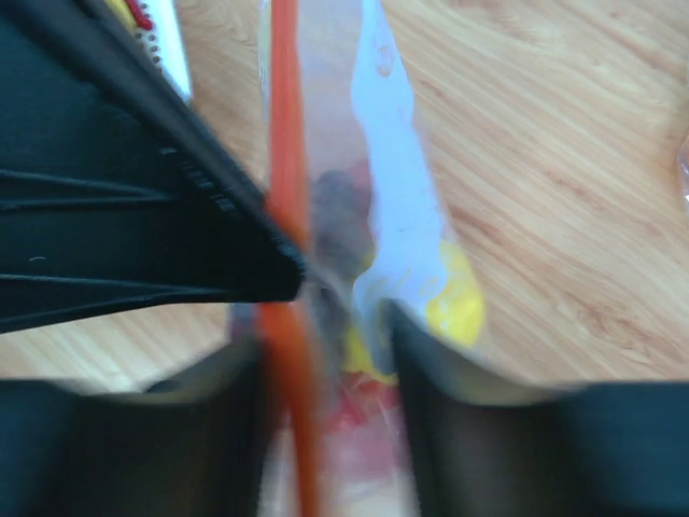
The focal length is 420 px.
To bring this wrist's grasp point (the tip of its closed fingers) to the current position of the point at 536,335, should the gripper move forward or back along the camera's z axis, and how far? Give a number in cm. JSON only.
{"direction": "forward", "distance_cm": 17.0}

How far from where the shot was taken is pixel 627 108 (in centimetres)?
35.4

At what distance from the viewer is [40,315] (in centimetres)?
7.3

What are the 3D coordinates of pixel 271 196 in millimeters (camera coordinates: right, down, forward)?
(-15, -13, 90)

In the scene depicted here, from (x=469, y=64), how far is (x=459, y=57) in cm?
1.1

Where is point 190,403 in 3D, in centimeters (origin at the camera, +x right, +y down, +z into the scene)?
(-2.2, 2.2, 6.1)

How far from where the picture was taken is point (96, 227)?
0.071 m

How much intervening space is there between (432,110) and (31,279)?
34.3cm

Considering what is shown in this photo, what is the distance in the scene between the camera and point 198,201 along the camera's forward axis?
0.074 meters

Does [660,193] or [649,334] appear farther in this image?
[660,193]

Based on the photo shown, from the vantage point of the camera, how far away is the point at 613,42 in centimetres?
36.7

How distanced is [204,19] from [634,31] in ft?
1.287

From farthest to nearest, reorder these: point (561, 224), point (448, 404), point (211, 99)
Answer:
1. point (211, 99)
2. point (561, 224)
3. point (448, 404)

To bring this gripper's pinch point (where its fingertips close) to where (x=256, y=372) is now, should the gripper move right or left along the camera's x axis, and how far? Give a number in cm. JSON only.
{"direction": "left", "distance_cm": 1.7}

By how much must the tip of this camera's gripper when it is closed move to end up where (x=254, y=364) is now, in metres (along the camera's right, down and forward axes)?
(-0.017, 0.003, -0.059)

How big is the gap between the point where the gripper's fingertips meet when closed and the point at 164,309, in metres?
0.232

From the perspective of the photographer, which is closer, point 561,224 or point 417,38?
point 561,224

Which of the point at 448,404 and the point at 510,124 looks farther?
the point at 510,124

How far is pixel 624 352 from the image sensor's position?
12.36 inches

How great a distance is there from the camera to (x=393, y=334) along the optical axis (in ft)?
0.391

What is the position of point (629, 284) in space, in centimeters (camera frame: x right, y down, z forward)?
(22.8, 2.2, 32.4)

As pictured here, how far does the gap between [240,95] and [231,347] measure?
0.322m

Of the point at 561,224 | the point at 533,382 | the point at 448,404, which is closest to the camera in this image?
the point at 448,404

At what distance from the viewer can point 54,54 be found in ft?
0.179

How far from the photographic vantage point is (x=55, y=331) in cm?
33.3

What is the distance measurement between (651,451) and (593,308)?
341mm
